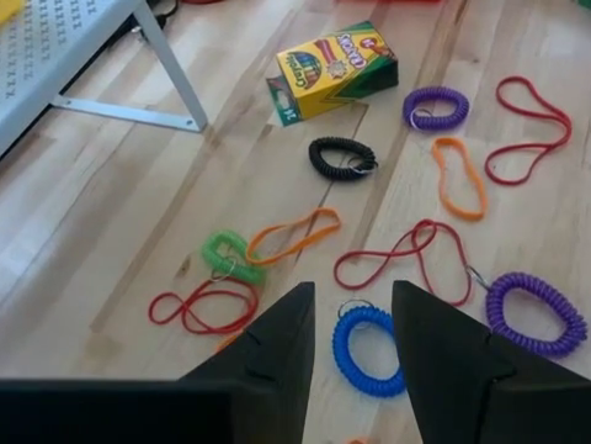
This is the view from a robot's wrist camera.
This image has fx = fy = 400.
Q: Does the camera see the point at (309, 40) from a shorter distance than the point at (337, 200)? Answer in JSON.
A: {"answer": false}
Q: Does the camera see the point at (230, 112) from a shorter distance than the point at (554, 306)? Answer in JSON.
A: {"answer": false}
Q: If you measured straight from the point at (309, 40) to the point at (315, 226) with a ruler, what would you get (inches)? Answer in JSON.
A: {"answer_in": 9.3}
